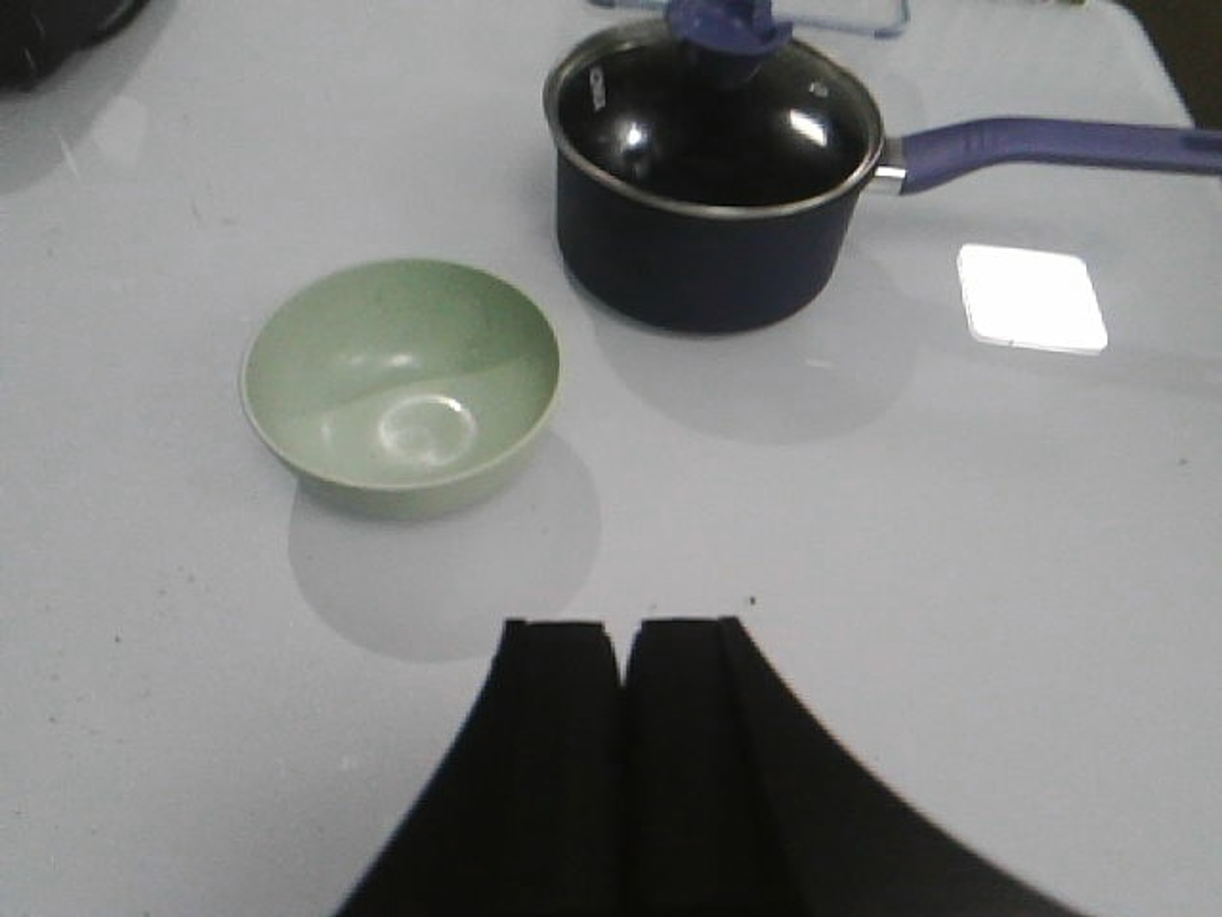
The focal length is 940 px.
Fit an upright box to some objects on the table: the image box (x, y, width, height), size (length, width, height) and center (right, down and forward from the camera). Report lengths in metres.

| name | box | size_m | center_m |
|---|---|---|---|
| green bowl | [241, 260, 320, 258] | [0.137, 0.129, 0.054] | [-0.093, -0.026, 0.426] |

